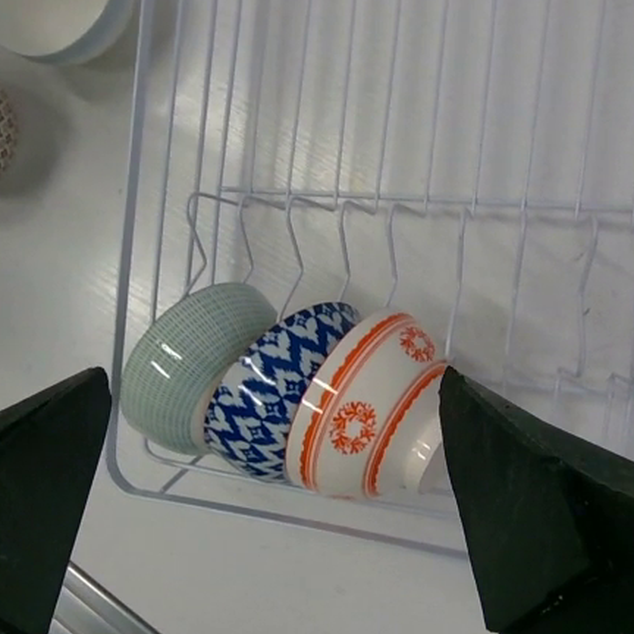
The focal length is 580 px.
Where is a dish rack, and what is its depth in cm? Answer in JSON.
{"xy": [493, 150], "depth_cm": 37.8}
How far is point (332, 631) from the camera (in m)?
0.413
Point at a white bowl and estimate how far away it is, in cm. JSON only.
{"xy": [53, 13], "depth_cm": 43.6}
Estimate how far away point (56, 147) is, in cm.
46.5
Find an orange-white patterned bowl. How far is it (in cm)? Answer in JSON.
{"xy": [366, 439], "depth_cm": 27.3}
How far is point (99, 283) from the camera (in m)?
0.457
